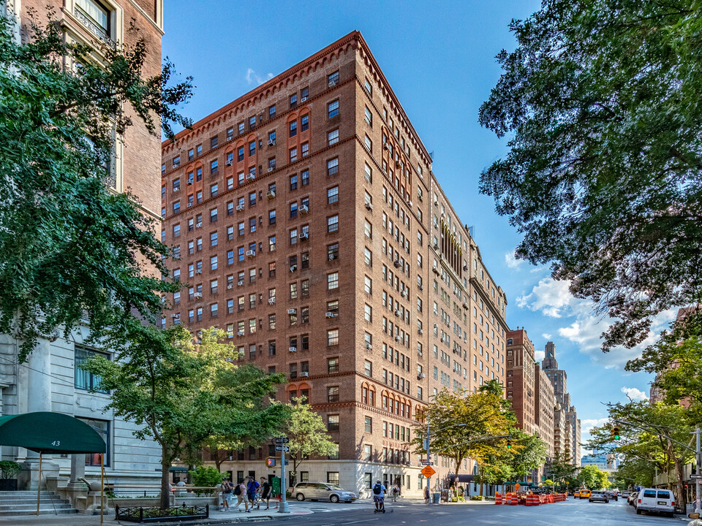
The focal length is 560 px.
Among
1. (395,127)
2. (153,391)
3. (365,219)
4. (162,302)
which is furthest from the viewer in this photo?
(395,127)

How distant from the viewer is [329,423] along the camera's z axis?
52.2 metres

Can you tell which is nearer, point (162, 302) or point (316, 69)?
point (162, 302)

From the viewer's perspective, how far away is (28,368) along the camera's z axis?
23279 mm

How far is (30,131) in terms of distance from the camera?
10.1 m

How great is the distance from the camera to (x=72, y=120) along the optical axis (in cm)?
1256

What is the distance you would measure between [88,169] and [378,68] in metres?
54.1

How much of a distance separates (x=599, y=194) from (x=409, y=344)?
5627cm

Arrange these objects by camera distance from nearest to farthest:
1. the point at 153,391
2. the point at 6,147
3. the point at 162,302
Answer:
the point at 6,147 < the point at 162,302 < the point at 153,391

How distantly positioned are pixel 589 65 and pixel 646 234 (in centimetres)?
385

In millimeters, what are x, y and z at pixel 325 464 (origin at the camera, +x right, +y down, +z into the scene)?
(-2371, 18545, 51075)

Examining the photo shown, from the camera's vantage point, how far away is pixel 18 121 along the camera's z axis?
9.86 m

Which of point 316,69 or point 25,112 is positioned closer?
point 25,112

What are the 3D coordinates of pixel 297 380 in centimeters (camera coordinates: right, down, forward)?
(-527, 1169, 5552)

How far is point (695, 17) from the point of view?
7.30m

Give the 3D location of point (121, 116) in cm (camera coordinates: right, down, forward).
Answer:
(-582, -371, 1423)

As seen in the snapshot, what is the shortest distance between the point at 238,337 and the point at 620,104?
183ft

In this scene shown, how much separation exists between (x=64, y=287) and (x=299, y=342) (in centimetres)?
4408

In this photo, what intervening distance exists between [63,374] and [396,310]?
41367mm

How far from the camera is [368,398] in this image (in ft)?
177

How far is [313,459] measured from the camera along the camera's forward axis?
5179 cm

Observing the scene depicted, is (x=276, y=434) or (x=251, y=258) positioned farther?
(x=251, y=258)

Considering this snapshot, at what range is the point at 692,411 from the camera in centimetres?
3336
